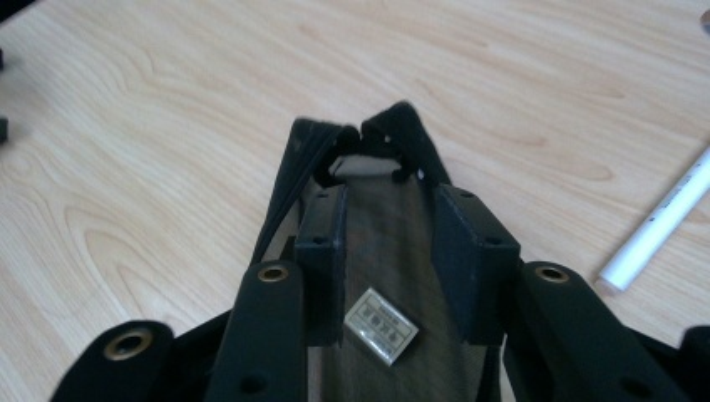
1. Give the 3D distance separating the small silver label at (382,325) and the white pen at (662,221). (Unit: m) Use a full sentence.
The segment joining the small silver label at (382,325) and the white pen at (662,221) has a length of 0.157 m.
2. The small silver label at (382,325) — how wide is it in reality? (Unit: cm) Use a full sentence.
The width of the small silver label at (382,325) is 3.2 cm.
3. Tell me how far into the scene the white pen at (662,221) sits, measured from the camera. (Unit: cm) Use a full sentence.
The white pen at (662,221) is at a depth of 19.0 cm.
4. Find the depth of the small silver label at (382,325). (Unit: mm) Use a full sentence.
Along the camera's viewing axis, the small silver label at (382,325) is 182 mm out.
